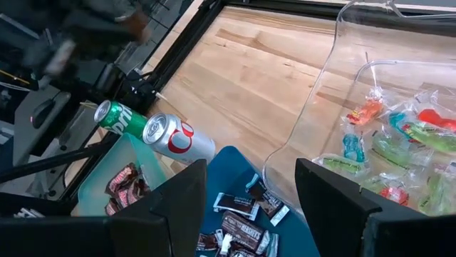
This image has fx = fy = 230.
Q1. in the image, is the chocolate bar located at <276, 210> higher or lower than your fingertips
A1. lower

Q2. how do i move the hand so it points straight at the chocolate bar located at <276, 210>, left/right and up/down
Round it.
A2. right 2 inches and down 6 inches

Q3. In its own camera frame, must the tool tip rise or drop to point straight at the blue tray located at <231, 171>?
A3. down

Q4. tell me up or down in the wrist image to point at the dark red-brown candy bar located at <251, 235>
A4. down

